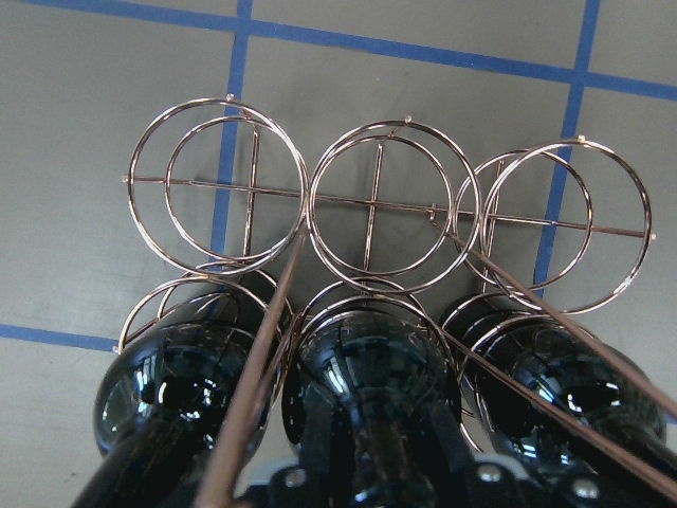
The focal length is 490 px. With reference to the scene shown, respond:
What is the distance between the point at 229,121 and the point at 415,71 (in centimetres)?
13.5

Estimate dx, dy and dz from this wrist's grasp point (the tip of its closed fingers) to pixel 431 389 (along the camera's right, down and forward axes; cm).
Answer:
(1.9, -1.2, 0.9)

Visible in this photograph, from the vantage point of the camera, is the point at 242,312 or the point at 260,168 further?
the point at 260,168

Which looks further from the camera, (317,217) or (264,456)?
(264,456)

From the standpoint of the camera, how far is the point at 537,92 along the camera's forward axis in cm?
34.3

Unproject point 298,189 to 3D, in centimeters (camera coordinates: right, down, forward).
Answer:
(-3.3, -4.3, 34.9)

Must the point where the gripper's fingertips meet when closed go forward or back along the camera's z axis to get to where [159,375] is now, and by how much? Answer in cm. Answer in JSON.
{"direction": "forward", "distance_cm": 3.7}

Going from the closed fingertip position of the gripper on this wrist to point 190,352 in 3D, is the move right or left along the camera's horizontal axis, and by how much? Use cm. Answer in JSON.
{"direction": "left", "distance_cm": 7.5}

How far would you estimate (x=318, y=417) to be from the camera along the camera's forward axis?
13.9 cm

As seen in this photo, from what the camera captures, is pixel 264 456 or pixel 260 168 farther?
pixel 264 456

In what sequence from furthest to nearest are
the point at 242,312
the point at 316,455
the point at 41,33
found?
the point at 41,33
the point at 242,312
the point at 316,455

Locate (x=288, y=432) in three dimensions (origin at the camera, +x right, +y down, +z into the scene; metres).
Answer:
(-0.022, 0.072, 0.193)

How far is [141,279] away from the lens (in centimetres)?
35.8

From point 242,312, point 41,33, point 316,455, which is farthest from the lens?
point 41,33

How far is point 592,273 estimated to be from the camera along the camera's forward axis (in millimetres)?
363

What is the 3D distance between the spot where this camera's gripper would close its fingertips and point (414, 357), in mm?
30

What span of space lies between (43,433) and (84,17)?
30.8 cm

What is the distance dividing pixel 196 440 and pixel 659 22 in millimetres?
391

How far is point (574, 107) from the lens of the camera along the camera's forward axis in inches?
13.59

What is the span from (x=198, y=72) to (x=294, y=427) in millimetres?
257

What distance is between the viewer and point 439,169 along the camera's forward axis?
0.34m

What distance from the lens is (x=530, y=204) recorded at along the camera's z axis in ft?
1.16

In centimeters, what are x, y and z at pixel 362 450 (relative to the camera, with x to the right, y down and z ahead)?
(0.4, 5.1, 12.4)

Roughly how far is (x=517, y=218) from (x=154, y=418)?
273 millimetres

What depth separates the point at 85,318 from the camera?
1.188 feet

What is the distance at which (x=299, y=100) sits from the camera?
0.34 m

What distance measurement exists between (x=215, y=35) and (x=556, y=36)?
23.6 centimetres
